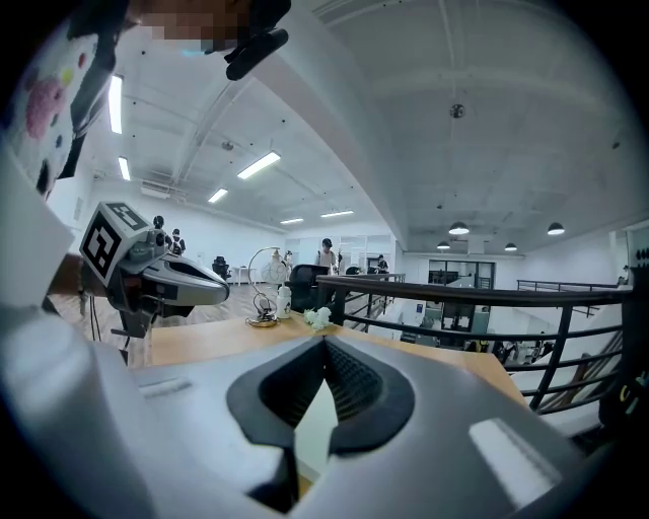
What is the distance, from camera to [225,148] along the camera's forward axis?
1938mm

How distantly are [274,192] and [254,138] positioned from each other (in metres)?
2.427

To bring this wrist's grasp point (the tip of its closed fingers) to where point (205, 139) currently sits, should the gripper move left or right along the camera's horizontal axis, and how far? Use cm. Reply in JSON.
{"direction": "left", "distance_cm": 241.6}

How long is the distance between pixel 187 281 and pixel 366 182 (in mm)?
2065

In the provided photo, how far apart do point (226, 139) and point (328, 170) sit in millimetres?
2646

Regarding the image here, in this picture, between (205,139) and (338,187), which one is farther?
(338,187)

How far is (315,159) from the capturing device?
3434mm

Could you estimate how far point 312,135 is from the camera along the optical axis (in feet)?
8.752

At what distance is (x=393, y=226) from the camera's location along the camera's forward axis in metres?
3.509

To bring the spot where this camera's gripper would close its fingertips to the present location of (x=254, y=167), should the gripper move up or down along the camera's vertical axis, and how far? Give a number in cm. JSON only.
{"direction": "up", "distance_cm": 178.4}

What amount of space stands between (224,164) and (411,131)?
4553 mm

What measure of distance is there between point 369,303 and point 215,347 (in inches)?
77.23

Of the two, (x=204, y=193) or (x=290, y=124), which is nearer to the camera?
(x=290, y=124)

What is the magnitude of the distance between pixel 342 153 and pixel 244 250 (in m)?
5.674

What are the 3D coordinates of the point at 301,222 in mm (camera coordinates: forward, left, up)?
(6170, 920, 1482)

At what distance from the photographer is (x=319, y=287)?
1057mm

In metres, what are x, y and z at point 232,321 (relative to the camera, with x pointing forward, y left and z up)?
(0.703, 0.481, -0.336)

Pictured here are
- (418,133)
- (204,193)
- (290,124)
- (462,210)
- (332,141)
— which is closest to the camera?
(332,141)

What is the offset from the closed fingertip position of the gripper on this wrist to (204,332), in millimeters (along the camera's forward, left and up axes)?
(418, 513, -272)

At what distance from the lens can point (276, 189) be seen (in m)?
4.847

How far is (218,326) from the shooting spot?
61.4 centimetres

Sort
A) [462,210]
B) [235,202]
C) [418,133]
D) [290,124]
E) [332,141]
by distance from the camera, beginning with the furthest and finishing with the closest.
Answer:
[235,202]
[462,210]
[290,124]
[418,133]
[332,141]

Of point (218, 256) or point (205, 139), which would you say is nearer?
point (205, 139)

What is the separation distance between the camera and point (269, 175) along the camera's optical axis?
4117 millimetres

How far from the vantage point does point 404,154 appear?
8.580 feet

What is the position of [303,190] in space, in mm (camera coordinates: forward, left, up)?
(4893, 686, 2315)

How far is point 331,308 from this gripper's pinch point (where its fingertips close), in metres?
0.931
